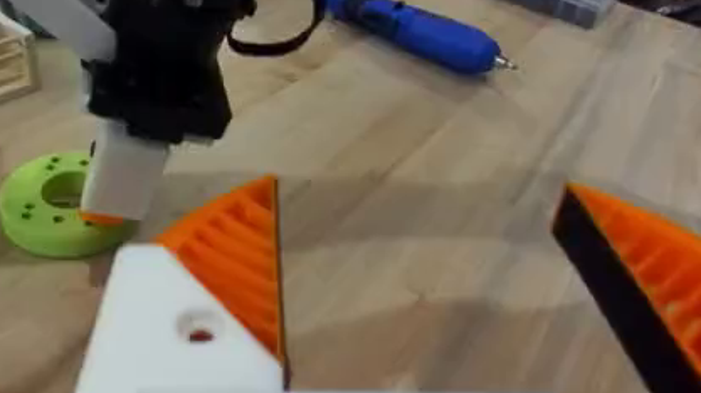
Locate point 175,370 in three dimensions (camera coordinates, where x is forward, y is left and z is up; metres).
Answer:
(0.117, 0.034, -0.034)

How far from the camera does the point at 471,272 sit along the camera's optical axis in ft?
1.371

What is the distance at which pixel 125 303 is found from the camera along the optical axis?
130 mm

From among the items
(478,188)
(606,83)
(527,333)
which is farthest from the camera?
(606,83)

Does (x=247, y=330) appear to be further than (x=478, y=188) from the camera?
No

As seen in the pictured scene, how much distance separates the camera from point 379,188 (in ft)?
1.545

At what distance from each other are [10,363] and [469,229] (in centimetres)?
30.8

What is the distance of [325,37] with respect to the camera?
2.174 feet

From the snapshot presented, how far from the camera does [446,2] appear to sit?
80.6cm

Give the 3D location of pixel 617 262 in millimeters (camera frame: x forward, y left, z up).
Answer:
(176, -71, -18)

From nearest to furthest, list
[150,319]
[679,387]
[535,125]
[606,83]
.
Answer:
[150,319] < [679,387] < [535,125] < [606,83]

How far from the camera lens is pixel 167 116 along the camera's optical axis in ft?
0.894

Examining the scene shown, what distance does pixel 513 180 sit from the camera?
51.2 centimetres

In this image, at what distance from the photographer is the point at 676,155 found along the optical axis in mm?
593

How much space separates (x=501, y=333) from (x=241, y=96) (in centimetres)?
29.7

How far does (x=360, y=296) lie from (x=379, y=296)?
0.012 meters

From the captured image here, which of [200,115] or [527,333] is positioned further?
[527,333]

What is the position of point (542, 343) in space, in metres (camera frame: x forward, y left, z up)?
(0.383, -0.113, -0.087)

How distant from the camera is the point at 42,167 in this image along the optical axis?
385mm

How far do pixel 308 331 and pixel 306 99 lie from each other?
261 mm

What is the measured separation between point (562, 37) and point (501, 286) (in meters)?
0.469

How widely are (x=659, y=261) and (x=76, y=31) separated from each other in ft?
0.766
